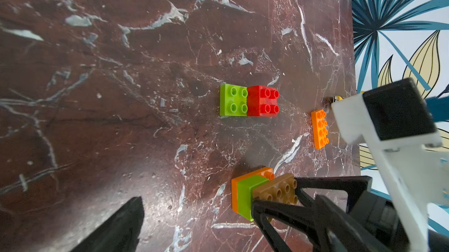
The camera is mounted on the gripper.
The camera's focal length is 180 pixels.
If you sort the lime green square brick at column 232, row 93 and the orange oblong brick at column 319, row 123 by negative x ascending, which is at index 0, the orange oblong brick at column 319, row 123 or the lime green square brick at column 232, row 93?
A) the lime green square brick
B) the orange oblong brick
B
If the aim is to nudge the orange oblong brick at column 319, row 123 so it ends up further from the lime green square brick at column 232, row 93, should the gripper contact the orange oblong brick at column 319, row 123 on its right or left side from the camera's perspective?
A) right
B) left
B
